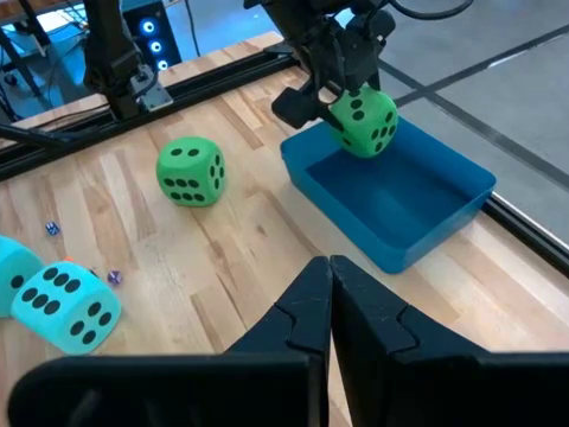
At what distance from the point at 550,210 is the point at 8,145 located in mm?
1816

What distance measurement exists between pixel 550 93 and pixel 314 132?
2.08 m

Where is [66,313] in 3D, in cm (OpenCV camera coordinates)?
(-23.1, 10.7, 41.7)

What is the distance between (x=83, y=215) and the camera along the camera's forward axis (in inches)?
24.53

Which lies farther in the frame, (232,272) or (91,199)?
(91,199)

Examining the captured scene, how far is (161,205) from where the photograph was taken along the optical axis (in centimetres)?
61.6

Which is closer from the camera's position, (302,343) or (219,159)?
(302,343)

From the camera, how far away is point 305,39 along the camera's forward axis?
0.44 meters

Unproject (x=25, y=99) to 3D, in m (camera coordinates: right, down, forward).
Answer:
(-1.518, -0.670, 2.293)

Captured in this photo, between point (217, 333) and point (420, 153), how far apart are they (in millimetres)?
388

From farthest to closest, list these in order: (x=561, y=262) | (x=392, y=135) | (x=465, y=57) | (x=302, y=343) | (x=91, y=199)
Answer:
(x=465, y=57)
(x=91, y=199)
(x=392, y=135)
(x=561, y=262)
(x=302, y=343)

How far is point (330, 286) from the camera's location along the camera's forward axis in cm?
8.5

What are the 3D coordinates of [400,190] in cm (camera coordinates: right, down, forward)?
(17.3, -3.5, 57.1)

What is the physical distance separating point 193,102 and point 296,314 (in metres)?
0.79

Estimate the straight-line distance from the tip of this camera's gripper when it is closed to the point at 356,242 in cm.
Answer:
41.6

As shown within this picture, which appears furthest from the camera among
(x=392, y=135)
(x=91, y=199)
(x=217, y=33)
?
(x=217, y=33)

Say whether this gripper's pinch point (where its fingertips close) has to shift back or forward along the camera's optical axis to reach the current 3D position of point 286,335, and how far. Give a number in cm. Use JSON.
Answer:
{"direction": "back", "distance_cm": 4.5}

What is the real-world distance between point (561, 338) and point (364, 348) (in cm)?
46.1

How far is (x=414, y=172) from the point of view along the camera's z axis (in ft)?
1.93

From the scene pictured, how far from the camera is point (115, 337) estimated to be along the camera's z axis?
47.8 cm

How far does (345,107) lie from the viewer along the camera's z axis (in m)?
0.52

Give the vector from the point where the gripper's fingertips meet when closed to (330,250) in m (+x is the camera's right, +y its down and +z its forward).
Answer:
(0.048, 0.033, 0.415)

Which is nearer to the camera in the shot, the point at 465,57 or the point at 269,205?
the point at 269,205

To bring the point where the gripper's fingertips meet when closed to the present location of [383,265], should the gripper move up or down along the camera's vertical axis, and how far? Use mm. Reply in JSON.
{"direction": "down", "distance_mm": 47}

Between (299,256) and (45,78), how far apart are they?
2569mm

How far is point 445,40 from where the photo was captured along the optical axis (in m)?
2.51

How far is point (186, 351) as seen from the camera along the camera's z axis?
0.46 meters
